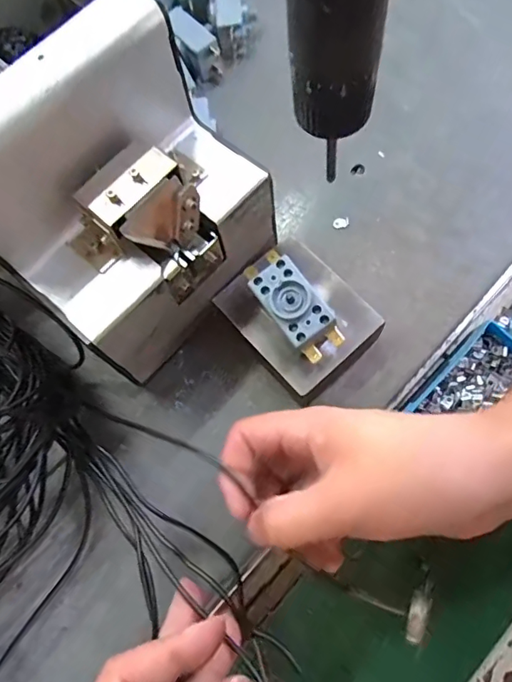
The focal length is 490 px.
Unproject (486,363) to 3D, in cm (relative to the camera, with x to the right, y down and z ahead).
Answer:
(14.5, 1.4, 31.0)

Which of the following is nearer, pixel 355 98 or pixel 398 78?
pixel 355 98

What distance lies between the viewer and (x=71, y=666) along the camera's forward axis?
0.843ft

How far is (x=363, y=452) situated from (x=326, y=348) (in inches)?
3.36

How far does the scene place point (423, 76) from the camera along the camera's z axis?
1.202ft

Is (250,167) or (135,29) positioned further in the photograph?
(250,167)

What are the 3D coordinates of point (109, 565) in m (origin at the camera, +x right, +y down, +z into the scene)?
(-0.081, 0.125, 0.274)

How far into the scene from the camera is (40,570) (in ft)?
0.90

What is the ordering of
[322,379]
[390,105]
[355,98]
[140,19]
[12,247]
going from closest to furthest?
1. [355,98]
2. [140,19]
3. [12,247]
4. [322,379]
5. [390,105]

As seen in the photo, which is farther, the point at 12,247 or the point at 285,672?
the point at 285,672

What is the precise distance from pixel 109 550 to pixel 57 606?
1.51 inches

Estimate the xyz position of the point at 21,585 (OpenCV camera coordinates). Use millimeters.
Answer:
(-130, 136, 273)

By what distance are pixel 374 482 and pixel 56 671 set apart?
0.655 feet

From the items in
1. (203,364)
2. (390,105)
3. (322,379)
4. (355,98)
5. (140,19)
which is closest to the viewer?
(355,98)

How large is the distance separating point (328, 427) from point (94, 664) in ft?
0.59

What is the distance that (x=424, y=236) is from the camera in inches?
12.72

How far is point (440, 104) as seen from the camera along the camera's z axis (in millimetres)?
354

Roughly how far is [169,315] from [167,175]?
0.247ft

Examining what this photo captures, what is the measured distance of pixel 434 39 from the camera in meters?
0.37

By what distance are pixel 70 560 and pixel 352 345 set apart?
198mm

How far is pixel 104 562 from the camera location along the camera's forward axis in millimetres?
274

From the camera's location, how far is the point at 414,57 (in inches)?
14.69

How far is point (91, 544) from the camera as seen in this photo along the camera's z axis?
0.906 ft
